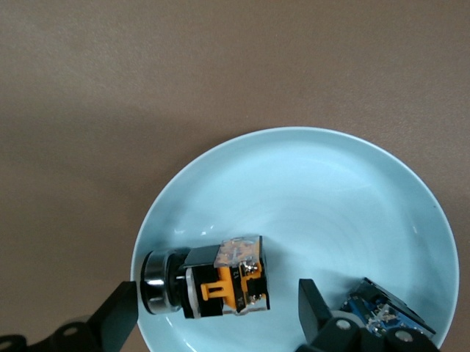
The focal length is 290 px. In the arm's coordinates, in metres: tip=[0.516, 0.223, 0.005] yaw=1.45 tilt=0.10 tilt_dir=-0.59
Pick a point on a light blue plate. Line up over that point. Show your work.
Light blue plate: pixel (308, 191)
Spot straight below the gripper: (219, 286)
Error right in the picture: about 0.053 m
Error up in the picture: about 0.053 m
Picture right, in the arm's axes = (cos(yaw), sin(yaw)) = (cos(1.45), sin(1.45)) = (0.121, 0.993)
Picture up, in the arm's axes = (-sin(yaw), cos(yaw)) = (-0.993, 0.121)
Move = error right * picture right + error up * picture up = 0.053 * (0.121, 0.993) + 0.053 * (-0.993, 0.121) = (-0.046, 0.059) m
Goal = tip + move = (0.516, 0.223) + (-0.046, 0.059) = (0.470, 0.282) m
Length of the move = sqrt((-0.046)^2 + 0.059^2) = 0.075 m
Lined up already (within 0.02 m)? 0.075 >= 0.02, so no
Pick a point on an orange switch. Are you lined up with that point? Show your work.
Orange switch: pixel (213, 285)
Spot straight below the gripper: (219, 286)
Error right in the picture: about -0.001 m
Error up in the picture: about 0.012 m
Picture right, in the arm's axes = (cos(yaw), sin(yaw)) = (cos(1.45), sin(1.45)) = (0.121, 0.993)
Picture up, in the arm's axes = (-sin(yaw), cos(yaw)) = (-0.993, 0.121)
Move = error right * picture right + error up * picture up = -0.001 * (0.121, 0.993) + 0.012 * (-0.993, 0.121) = (-0.012, 0.000) m
Goal = tip + move = (0.516, 0.223) + (-0.012, 0.000) = (0.504, 0.223) m
Length of the move = sqrt((-0.012)^2 + 0.000^2) = 0.012 m
Lined up (within 0.02 m)? 0.012 < 0.02, so yes
